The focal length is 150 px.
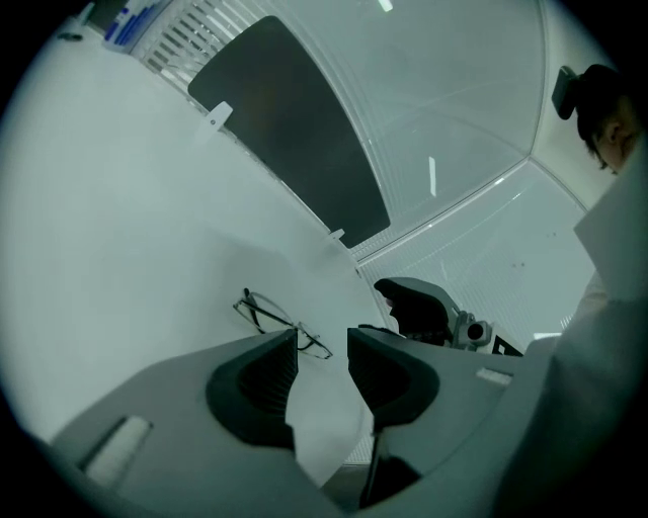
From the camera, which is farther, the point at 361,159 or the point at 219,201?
the point at 361,159

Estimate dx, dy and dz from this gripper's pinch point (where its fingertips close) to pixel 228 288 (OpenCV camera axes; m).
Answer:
(-0.106, -0.022, 0.032)

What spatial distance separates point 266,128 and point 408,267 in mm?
900

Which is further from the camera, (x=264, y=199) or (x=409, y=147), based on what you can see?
(x=409, y=147)

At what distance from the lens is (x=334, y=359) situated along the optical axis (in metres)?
0.25

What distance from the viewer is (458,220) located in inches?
29.00

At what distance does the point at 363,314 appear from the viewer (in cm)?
53.8

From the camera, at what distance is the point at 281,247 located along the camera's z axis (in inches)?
10.93

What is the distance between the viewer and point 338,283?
0.45 metres

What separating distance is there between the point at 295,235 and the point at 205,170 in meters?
0.22

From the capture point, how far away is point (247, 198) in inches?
9.71

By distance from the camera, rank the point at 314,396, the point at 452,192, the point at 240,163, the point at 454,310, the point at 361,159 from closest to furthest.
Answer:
the point at 454,310 → the point at 314,396 → the point at 240,163 → the point at 361,159 → the point at 452,192

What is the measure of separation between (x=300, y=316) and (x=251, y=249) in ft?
0.41

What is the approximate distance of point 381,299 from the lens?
2.662ft

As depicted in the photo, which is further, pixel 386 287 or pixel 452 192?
pixel 452 192

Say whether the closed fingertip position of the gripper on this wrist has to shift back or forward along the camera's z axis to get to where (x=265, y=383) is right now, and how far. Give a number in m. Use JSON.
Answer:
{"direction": "back", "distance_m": 0.046}

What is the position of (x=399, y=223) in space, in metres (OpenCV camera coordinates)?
(0.412, -0.191, 0.770)

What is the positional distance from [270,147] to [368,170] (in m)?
0.29

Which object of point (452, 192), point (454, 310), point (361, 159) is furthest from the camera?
point (452, 192)

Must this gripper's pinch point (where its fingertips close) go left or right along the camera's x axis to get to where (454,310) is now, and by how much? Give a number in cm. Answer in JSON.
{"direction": "right", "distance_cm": 14.8}

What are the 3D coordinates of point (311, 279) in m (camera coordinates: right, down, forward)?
(-0.025, 0.046, 0.321)

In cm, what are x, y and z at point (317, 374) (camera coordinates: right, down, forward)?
(-0.9, 17.6, 19.8)

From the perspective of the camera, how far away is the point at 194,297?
4.17 inches

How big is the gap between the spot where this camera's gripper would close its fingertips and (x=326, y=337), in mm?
182

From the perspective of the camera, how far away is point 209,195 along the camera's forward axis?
16.9 centimetres

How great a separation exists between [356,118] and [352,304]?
56.3 centimetres

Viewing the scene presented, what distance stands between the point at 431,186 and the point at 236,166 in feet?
2.61
